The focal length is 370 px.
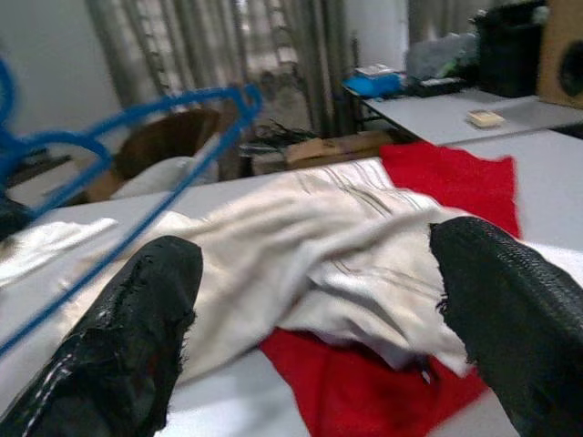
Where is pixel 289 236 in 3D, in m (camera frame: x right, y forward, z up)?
(-0.002, 0.285, -0.017)

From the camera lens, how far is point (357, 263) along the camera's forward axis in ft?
0.800

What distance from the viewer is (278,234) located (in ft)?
0.970

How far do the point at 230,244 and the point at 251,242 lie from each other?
0.025 metres

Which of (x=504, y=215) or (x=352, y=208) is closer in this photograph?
(x=352, y=208)

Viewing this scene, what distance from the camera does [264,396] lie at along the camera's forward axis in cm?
25.1

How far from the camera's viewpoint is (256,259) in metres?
0.285

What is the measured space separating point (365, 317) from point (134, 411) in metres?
0.179

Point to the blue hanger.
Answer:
(175, 193)

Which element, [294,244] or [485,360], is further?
[294,244]

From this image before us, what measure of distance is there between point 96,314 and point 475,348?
3.10 inches

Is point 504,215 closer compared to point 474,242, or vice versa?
point 474,242

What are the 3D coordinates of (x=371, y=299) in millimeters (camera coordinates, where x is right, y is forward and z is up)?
(47, 221, -51)

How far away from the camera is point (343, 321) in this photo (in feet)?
0.772

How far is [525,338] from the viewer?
0.065 metres

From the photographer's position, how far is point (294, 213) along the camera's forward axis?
0.309 metres

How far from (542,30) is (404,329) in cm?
101.6

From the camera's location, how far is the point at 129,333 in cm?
6.4
